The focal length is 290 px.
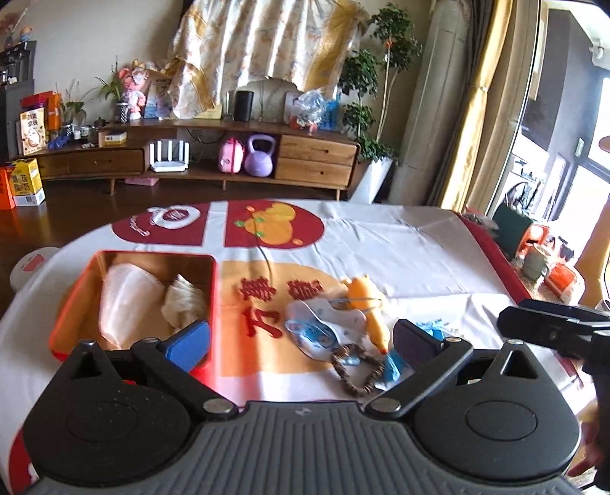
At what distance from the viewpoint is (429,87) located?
156.5 centimetres

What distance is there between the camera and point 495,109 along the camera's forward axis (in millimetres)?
1395

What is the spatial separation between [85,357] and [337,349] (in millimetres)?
305

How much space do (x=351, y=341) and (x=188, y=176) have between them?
1.637 metres

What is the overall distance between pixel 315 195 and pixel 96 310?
1.743 m

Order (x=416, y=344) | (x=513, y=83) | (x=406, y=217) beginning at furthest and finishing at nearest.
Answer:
(x=513, y=83), (x=406, y=217), (x=416, y=344)

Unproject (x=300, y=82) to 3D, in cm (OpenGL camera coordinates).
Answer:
(-1.1, 110.4, -160.6)

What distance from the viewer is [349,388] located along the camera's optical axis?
0.300 m

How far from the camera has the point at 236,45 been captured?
140.6 centimetres

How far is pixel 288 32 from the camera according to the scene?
4.645 feet

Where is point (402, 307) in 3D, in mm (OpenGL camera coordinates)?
(163, -86, -438)

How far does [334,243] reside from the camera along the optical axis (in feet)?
1.901

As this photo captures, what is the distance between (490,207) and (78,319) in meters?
2.221

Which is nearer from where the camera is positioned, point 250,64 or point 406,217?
point 406,217

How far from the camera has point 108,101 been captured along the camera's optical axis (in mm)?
1429

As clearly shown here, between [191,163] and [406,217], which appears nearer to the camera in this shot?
[406,217]

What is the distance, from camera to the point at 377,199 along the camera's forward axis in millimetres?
2103

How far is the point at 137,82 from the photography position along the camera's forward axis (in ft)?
4.562

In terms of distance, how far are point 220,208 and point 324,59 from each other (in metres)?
1.564

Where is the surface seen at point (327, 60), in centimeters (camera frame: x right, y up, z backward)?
(16.6, 129.0, -158.1)

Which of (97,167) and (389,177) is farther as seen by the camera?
(389,177)

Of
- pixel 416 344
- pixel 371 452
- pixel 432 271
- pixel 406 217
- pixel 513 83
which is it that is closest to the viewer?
pixel 371 452

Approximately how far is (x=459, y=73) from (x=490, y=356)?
2081mm
